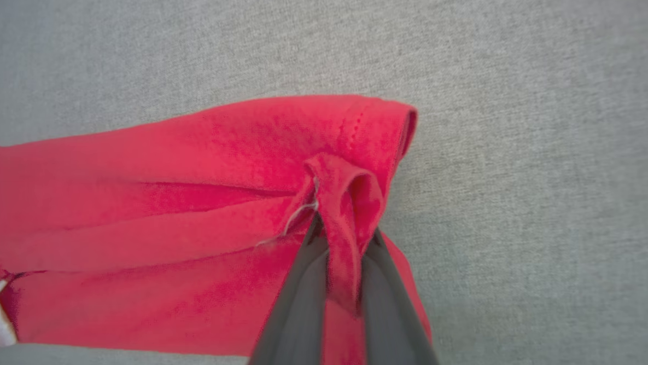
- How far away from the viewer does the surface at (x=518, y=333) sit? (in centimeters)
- 11.4 centimeters
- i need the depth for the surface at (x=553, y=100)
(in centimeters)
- 10.8 centimeters
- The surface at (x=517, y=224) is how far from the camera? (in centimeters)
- 11.2 centimeters
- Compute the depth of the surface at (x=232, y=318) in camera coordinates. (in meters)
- 0.135 meters
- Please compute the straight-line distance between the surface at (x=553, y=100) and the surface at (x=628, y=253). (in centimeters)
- 7.0 centimeters
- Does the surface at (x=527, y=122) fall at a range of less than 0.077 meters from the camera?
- Nope
